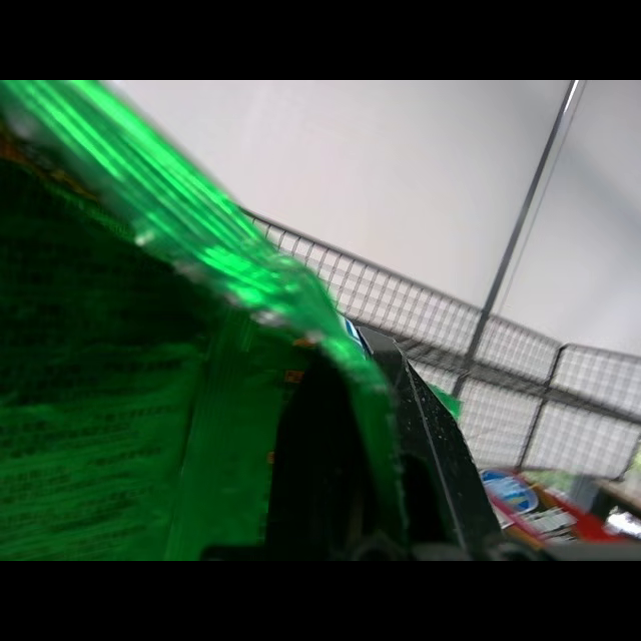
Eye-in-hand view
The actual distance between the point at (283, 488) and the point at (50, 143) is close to 8.4 cm.
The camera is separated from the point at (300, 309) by 7.7 cm.
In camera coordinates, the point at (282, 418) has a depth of 7.5 cm.
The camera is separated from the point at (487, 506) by 6.6 cm.
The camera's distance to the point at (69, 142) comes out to 8.2 cm.
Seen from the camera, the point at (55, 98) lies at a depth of 8.0 cm.
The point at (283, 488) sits 6.6 cm from the camera.
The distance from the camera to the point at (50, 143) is 8.2 cm.
